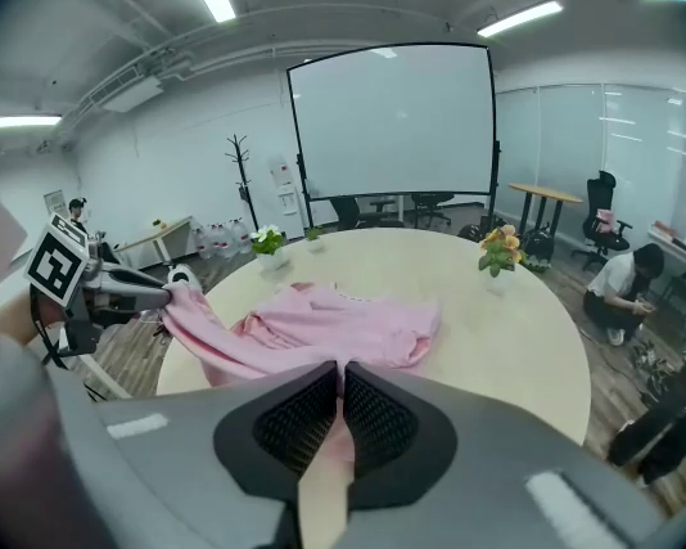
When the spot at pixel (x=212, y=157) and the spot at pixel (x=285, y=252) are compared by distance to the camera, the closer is the spot at pixel (x=285, y=252).
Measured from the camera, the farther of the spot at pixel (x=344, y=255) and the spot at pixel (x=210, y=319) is the spot at pixel (x=344, y=255).
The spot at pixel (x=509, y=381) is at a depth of 22.4 cm.
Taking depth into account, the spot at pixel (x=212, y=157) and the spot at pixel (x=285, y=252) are 291.5 cm apart.
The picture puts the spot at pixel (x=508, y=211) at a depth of 296.8 cm.
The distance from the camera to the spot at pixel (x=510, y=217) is 294.6 cm.
